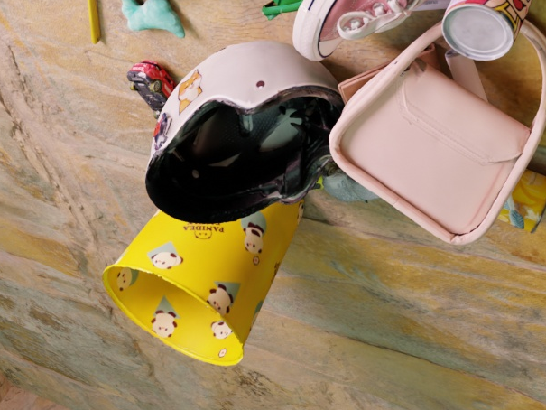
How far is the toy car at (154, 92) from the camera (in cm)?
119.6
